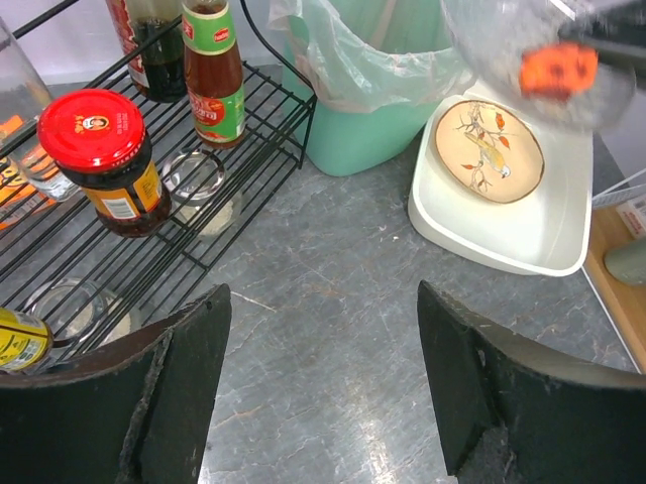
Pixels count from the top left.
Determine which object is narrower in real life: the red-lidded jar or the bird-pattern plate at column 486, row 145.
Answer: red-lidded jar
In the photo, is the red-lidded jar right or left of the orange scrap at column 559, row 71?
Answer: left
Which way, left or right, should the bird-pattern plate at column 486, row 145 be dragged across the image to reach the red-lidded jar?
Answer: left
